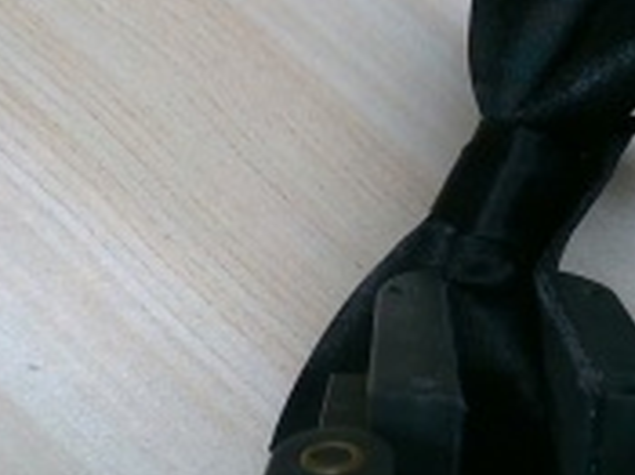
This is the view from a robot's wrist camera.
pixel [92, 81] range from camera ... 157 millimetres
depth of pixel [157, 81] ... 155 millimetres
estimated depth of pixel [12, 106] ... 158 millimetres
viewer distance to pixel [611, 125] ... 93 millimetres
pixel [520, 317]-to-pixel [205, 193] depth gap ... 56 millimetres
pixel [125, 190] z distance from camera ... 152 millimetres
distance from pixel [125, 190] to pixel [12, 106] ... 27 millimetres
